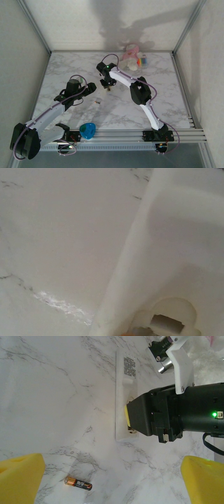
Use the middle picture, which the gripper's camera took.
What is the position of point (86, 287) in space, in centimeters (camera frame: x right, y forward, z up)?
(-1.1, 10.8, -1.5)

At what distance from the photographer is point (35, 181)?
0.320 feet

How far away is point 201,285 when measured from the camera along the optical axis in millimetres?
82

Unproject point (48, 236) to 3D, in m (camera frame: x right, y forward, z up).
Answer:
(-0.026, 0.103, 0.006)

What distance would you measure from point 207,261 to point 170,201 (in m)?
0.023

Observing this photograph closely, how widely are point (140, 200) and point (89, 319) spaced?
57mm

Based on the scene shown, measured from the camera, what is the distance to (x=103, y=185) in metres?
0.095

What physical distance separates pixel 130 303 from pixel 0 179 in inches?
2.70

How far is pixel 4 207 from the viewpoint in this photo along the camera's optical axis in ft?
0.334

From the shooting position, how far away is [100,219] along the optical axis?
0.099m

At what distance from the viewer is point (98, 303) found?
0.361ft

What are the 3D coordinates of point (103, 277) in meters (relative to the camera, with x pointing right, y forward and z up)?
(-0.004, 0.106, -0.011)

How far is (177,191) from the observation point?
7.5cm

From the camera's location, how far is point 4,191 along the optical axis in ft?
0.328

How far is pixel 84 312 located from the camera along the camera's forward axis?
0.368 ft

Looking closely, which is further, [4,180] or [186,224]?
[4,180]

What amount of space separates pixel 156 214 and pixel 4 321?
87 mm

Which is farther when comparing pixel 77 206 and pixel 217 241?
pixel 77 206

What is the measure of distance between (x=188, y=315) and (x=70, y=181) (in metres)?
0.065

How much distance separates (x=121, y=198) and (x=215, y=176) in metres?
0.036
